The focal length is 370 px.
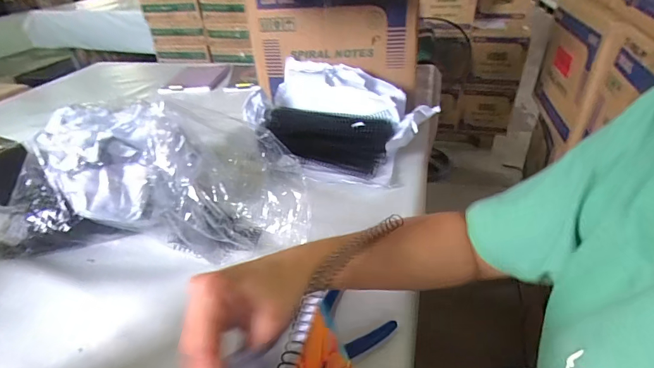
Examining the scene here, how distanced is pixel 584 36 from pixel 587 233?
87.7 cm

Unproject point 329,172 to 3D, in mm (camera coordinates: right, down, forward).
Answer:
(4, -20, 620)

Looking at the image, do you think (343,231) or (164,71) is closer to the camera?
(343,231)

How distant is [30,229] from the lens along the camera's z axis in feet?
1.63

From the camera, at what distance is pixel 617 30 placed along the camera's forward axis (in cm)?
65.5

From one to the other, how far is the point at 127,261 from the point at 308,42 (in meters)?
0.50

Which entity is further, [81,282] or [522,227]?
[81,282]

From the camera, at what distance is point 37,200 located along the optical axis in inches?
20.10

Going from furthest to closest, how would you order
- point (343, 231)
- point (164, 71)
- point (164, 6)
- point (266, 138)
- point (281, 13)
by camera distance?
1. point (164, 6)
2. point (164, 71)
3. point (281, 13)
4. point (343, 231)
5. point (266, 138)

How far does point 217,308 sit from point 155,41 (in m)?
2.26

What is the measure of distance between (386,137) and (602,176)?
1.377 feet

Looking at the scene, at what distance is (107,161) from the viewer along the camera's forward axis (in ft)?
1.48

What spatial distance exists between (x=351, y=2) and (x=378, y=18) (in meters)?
0.07

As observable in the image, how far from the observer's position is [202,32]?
188.1 cm

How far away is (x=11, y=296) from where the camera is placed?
0.44 meters

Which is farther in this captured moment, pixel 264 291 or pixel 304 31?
pixel 304 31

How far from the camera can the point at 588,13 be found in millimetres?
884

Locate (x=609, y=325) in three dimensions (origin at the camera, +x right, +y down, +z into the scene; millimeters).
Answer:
(171, 86, 222)

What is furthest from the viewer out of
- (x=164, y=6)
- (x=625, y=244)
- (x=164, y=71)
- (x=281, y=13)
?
(x=164, y=6)

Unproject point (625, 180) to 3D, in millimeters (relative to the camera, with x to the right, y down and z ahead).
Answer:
(179, -2, 219)

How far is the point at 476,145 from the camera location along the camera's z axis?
209.5cm

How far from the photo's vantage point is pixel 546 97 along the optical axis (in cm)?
97.0

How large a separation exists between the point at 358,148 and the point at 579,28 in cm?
70.0
